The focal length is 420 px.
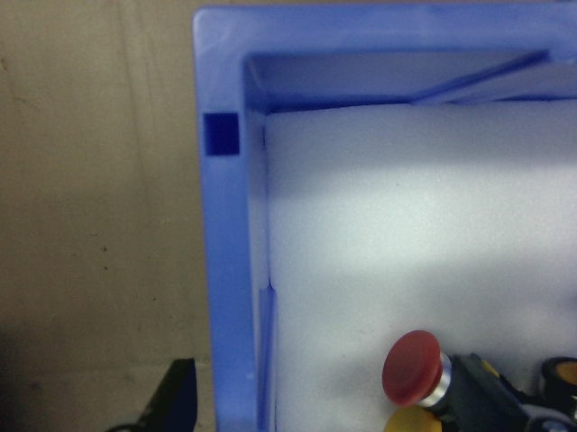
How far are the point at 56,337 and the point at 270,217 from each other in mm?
141

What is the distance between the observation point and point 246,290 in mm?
115

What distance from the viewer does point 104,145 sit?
22.0 cm

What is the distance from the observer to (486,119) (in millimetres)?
215

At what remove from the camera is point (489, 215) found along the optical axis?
0.224 metres

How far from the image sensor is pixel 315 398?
238 mm

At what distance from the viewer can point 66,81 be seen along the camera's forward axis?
0.215 meters

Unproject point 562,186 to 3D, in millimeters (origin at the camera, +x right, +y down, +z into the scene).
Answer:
(145, -15, 223)

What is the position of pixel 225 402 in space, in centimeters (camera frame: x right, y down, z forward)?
(-1.9, 5.4, 12.1)

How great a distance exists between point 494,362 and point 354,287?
0.094 metres

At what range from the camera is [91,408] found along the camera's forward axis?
0.243 m

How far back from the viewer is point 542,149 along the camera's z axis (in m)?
0.219

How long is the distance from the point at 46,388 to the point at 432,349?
21.8 centimetres

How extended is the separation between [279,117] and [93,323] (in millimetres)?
154

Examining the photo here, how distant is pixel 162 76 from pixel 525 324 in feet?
0.790

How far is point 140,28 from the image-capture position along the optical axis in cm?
21.1

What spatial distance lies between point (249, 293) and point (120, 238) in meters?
0.139

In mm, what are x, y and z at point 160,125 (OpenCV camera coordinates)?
(-69, -47, 219)
